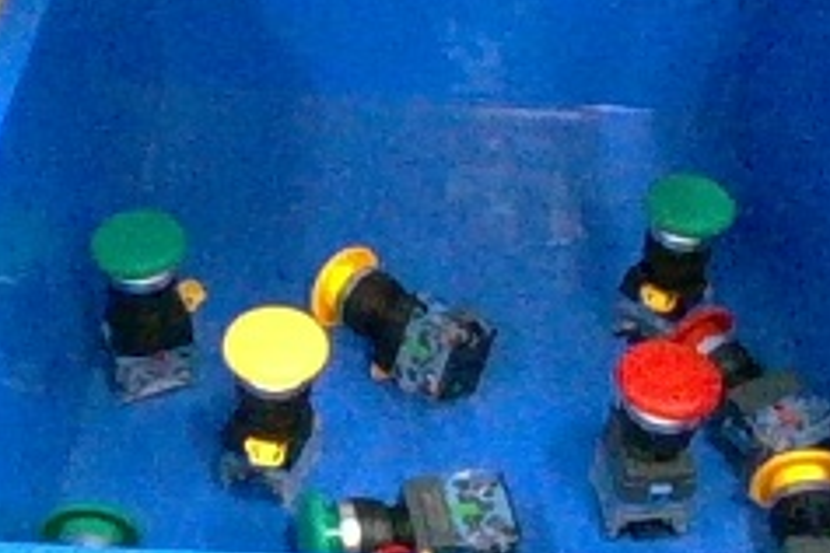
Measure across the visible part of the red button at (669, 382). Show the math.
Physical span ≈ 4.0 cm
Endpoints: (617, 365), (720, 399)
Span in the image = √((720 − 617)² + (399 − 365)²) = 108 px
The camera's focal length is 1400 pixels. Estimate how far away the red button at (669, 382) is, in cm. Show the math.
Distance = focal length × physical span / span in the image = 1400 × 4.0 / 108 = 51.9 cm
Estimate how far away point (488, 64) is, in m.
0.77
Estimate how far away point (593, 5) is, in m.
0.74
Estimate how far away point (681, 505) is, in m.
0.54
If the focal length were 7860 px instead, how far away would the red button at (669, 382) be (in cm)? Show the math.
Distance = focal length × physical span / span in the image = 7860 × 4.0 / 108 = 291.1 cm
